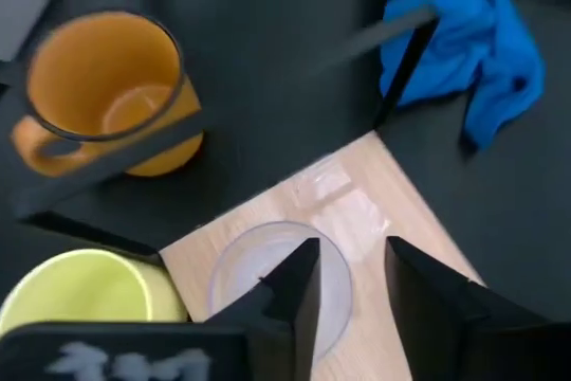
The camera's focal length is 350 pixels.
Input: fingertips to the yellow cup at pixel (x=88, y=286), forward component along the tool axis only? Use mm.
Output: approx. 93 millimetres
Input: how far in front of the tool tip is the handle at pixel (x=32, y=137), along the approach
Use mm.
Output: approx. 142 millimetres
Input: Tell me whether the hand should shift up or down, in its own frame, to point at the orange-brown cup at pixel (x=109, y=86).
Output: up
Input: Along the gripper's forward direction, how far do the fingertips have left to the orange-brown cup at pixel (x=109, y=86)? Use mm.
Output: approx. 217 millimetres
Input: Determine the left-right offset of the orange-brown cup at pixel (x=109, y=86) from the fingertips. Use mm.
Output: 195 millimetres left
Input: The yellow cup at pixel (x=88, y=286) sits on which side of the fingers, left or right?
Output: left
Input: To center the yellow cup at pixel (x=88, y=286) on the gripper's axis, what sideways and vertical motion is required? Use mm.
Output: 163 millimetres left, then 82 millimetres down
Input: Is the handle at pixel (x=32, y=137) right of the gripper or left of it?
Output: left
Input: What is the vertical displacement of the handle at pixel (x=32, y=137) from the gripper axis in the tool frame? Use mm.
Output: 7 millimetres up
